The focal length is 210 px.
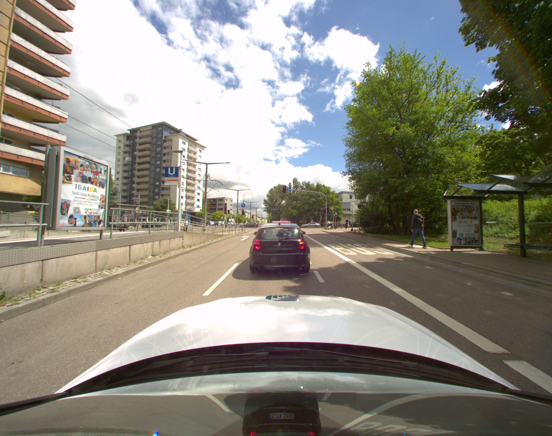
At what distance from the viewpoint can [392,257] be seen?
8.11 m

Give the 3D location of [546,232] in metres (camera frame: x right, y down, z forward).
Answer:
(13.19, 0.79, 10.22)

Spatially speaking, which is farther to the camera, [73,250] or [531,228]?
[531,228]

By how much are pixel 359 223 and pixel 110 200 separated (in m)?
21.6

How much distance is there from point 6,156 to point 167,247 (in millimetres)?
25179

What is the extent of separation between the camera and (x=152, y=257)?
300 inches

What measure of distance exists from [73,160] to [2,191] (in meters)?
26.9

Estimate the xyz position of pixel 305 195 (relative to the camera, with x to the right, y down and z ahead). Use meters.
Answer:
(7.47, -6.29, 61.13)

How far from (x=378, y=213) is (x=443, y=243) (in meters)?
10.4

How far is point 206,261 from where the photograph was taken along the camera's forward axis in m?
7.48

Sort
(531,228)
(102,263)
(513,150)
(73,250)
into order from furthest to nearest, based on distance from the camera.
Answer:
1. (513,150)
2. (531,228)
3. (102,263)
4. (73,250)

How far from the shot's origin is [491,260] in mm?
6617

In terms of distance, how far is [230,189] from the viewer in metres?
53.2

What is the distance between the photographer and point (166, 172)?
10301 mm

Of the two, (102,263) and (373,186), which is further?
(373,186)

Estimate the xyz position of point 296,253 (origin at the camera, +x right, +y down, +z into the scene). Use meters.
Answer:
(0.43, 0.97, 5.44)

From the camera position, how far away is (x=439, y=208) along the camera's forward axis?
13.1 meters

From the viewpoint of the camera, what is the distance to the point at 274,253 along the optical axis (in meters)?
5.33

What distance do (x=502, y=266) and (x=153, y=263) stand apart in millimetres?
10546

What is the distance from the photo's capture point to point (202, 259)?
7.85m

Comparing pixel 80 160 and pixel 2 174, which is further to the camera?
pixel 2 174

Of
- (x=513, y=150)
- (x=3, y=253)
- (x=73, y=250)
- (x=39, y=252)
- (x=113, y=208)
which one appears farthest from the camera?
(x=513, y=150)

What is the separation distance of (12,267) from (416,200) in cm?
1833
